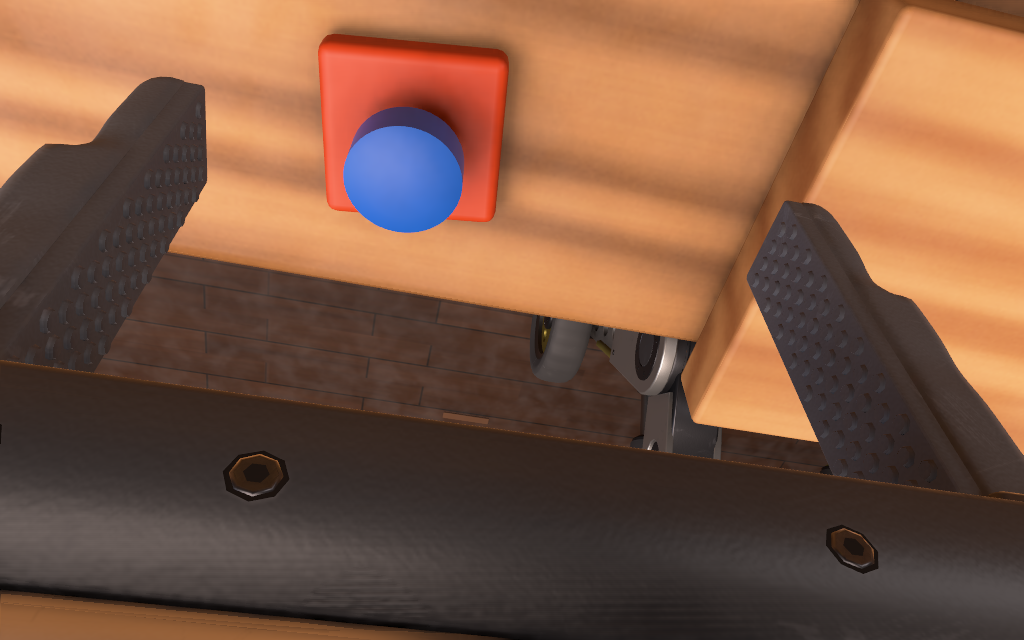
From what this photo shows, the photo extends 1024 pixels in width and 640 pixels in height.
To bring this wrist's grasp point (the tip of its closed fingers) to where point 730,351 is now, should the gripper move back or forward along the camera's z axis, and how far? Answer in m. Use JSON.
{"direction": "forward", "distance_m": 0.141}

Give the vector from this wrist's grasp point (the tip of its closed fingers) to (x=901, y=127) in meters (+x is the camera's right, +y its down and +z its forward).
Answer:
(0.122, -0.034, 0.085)

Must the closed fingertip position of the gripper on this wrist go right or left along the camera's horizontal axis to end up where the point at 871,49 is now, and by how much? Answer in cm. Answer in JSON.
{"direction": "right", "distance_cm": 10.9}

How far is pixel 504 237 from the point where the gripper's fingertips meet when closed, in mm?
144

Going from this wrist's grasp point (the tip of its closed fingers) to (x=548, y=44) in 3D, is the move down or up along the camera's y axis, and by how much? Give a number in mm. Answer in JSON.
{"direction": "up", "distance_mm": 64}

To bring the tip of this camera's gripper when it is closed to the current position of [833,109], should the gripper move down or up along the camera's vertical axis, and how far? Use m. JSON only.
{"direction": "up", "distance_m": 0.041}

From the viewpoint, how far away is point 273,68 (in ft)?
0.830

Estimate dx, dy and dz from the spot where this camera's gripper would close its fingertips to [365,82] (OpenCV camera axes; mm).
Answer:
(-44, -49, 91)

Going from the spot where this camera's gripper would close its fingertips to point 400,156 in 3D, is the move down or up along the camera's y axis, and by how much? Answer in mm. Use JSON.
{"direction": "up", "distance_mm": 22}

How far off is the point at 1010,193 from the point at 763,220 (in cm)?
7.7

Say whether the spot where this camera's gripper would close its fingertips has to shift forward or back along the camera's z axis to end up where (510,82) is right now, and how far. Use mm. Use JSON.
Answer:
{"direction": "forward", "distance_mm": 106}

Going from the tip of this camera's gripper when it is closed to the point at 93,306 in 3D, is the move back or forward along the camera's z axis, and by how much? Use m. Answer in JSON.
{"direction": "back", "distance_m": 0.050}

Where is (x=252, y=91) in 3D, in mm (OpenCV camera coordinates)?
(-87, -77, 258)

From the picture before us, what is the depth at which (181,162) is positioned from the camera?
0.129 m

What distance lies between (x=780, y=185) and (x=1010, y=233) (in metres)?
0.077

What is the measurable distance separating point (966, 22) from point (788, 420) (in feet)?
0.522

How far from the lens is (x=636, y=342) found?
832 mm

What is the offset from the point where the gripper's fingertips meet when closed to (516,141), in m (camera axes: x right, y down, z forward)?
(0.004, -0.037, 0.119)

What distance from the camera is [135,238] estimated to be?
11.1cm

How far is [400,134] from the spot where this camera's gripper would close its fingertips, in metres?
0.083
